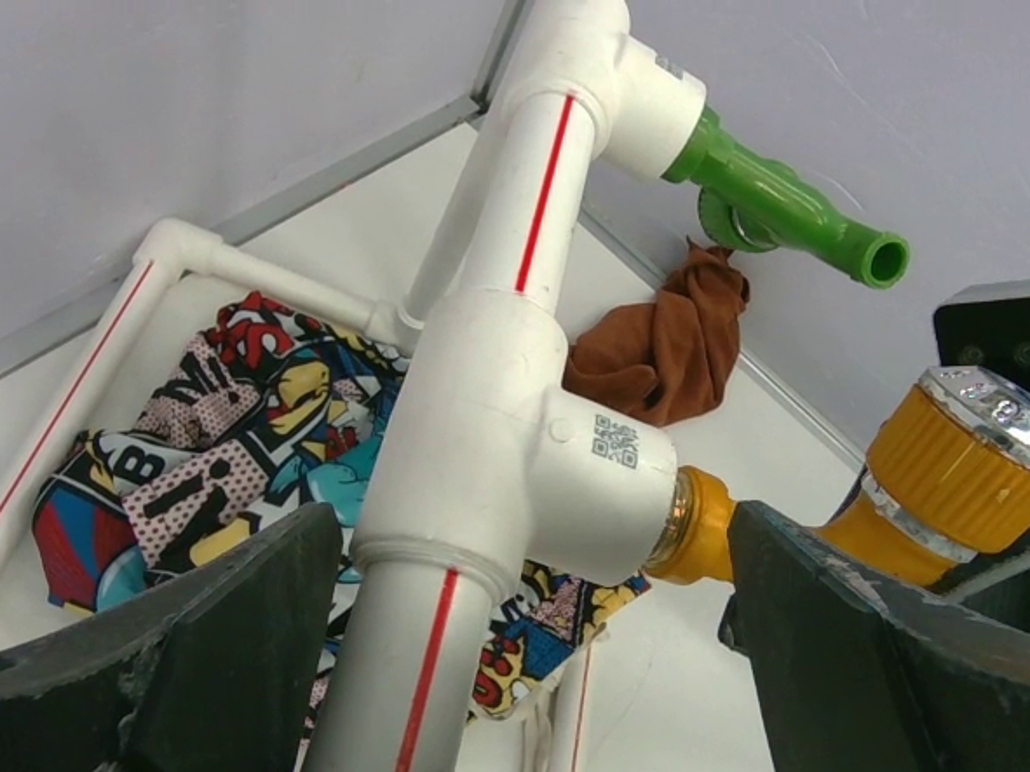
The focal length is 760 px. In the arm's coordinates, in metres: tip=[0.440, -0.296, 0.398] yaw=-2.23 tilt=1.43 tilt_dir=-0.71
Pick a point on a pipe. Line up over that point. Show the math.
Pipe: at (525, 175)
Where the gripper would land: (533, 513)
Offset right in the image ≈ -0.002 m
Offset up in the image ≈ 0.100 m
Image right, in the arm's axes = (cos(yaw), sin(yaw)) = (cos(-2.23), sin(-2.23)) = (-0.612, -0.790)
Image up, in the arm's axes = (-sin(yaw), cos(yaw)) = (0.790, -0.612)
Move = offset right × image right + offset up × image up = -0.002 × (-0.612, -0.790) + 0.100 × (0.790, -0.612) = (0.080, -0.060) m
New position = tip + move = (0.440, -0.296) + (0.080, -0.060) = (0.520, -0.356) m
Length of the move = √(0.080² + (-0.060)²) = 0.100 m
Lined up already (within 0.02 m)? 0.100 ≥ 0.02, so no
